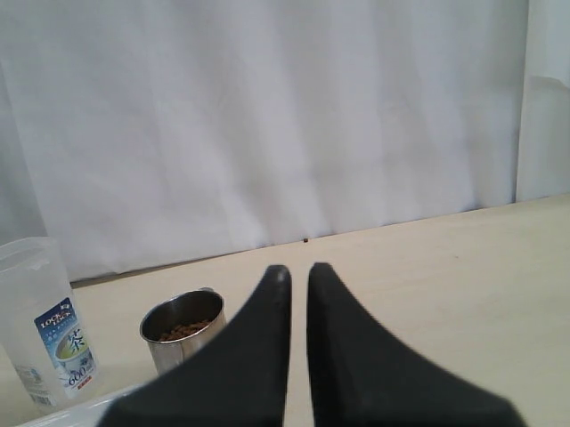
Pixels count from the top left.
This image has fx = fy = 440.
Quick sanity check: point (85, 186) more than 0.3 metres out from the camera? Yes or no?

yes

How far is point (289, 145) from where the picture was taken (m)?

0.666 metres

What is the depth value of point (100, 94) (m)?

0.629 metres

